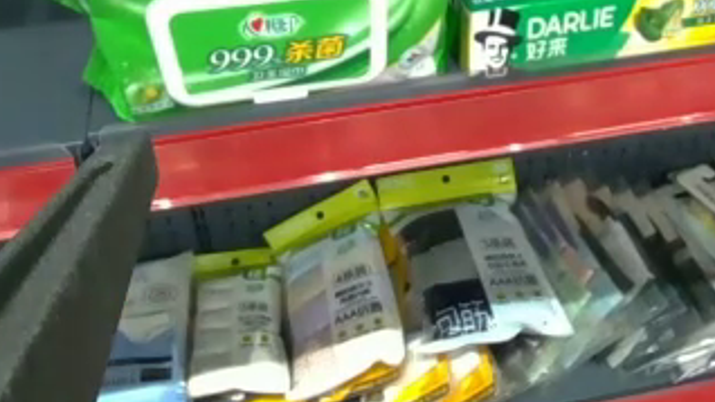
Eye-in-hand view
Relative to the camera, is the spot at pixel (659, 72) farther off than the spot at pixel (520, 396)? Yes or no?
no
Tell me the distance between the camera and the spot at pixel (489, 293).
829 mm
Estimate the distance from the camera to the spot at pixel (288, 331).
822 mm
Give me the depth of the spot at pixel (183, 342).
774 mm
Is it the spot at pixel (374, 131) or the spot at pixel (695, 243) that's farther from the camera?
the spot at pixel (695, 243)
